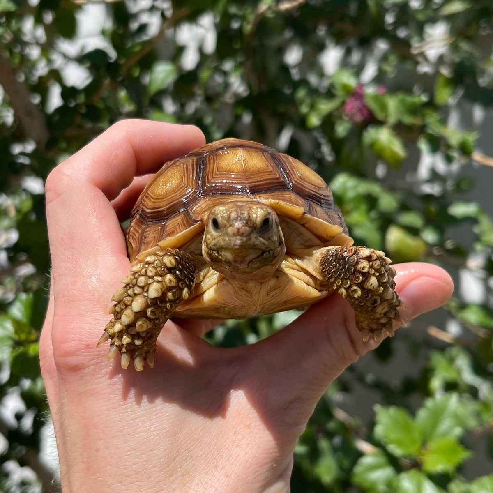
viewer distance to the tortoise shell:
21 cm
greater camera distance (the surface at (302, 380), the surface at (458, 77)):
The surface at (458, 77)
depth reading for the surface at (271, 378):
19 cm
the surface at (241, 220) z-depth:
18 cm
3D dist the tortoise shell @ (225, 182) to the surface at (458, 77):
16 cm
